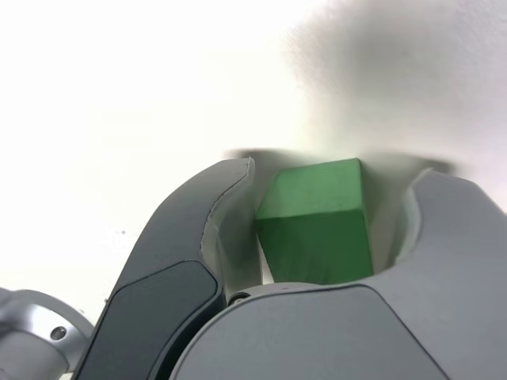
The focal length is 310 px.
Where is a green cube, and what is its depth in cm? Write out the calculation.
Pixel: (310, 219)
Edge pixels: (257, 232), (366, 218)
Size in pixels = √((366 − 257)² + (232 − 218)²) = 110 px
Real size ≈ 4.1 cm
Distance = focal length × real size / size in pixels = 310 × 4.1 / 110 = 11.6 cm
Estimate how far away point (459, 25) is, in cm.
10.3
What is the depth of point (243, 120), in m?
0.141
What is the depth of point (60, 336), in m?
0.266
